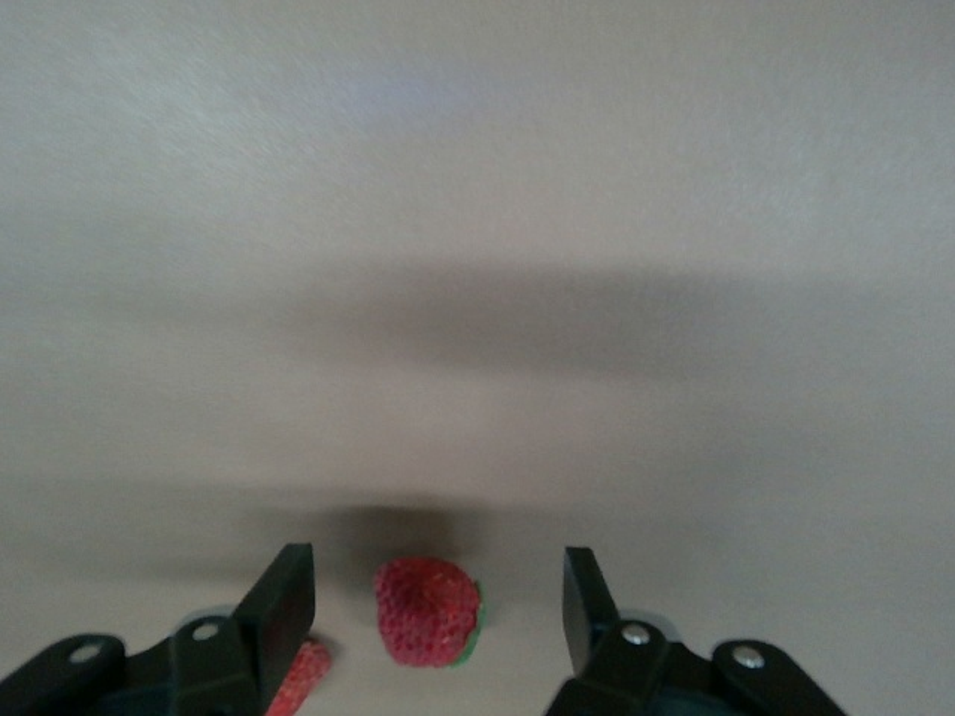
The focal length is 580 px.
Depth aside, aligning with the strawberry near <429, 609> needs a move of 0.4 cm left and 1.3 cm down.
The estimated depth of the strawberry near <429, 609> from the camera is 16.8 cm.
